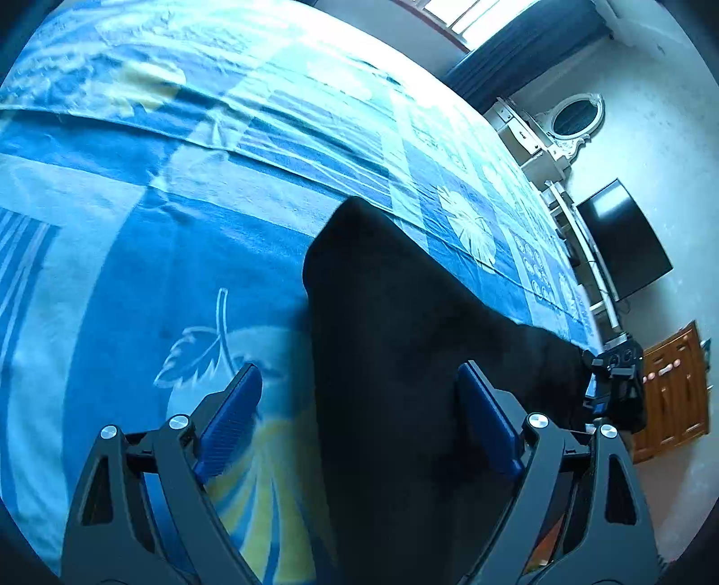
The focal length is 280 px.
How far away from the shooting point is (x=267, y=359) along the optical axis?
0.128 metres

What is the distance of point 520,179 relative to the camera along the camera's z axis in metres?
0.909

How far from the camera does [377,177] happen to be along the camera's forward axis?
25.8cm

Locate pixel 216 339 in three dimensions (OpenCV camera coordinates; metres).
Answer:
(-0.067, 0.023, 0.117)

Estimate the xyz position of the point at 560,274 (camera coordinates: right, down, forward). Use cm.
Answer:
(53.9, -4.4, 60.1)

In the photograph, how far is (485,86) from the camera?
2169mm

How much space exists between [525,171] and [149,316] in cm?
261.8

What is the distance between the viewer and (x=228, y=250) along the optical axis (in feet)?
0.459

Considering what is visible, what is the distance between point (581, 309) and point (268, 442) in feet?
2.963

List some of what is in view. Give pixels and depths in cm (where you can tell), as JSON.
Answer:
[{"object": "dark screen", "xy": [624, 243]}, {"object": "wooden cabinet", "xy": [674, 396]}, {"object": "blue patterned bedspread", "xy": [179, 225], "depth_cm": 12.7}, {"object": "black pants", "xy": [404, 351], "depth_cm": 12.1}]

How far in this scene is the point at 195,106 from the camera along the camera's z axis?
0.169 m

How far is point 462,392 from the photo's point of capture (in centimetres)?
11.9

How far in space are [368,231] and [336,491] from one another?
4.69 inches

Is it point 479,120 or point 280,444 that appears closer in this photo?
point 280,444

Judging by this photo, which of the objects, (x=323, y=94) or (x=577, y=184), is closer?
(x=323, y=94)

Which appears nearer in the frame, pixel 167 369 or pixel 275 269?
pixel 167 369

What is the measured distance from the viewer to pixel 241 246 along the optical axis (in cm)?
14.5

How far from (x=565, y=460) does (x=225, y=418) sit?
11.1 cm
